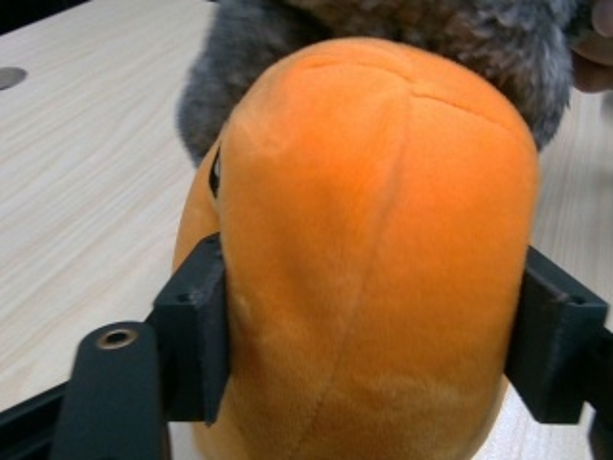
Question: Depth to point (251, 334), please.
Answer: Roughly 7.5 centimetres.

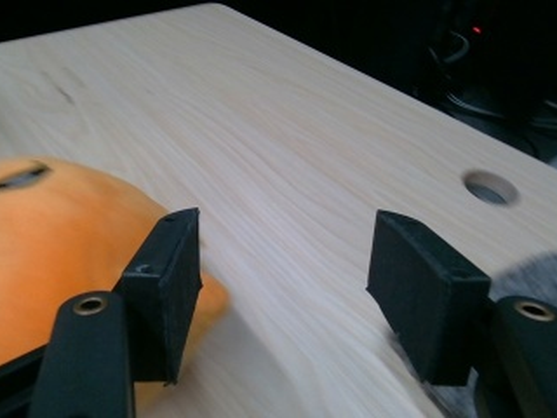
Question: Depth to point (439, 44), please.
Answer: Roughly 162.2 centimetres.

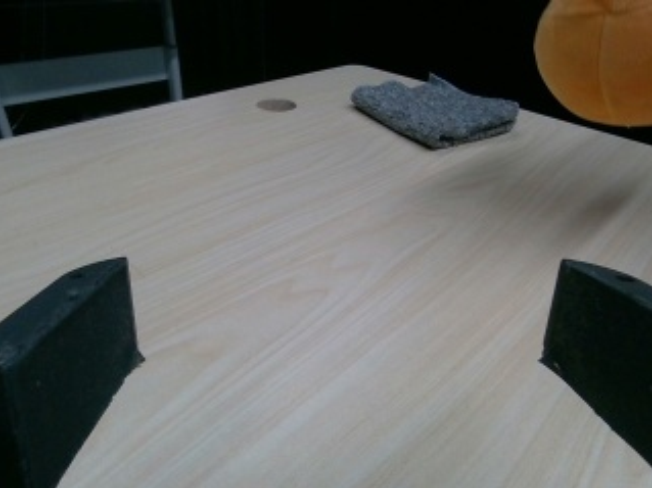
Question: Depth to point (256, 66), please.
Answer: Roughly 174.7 centimetres.

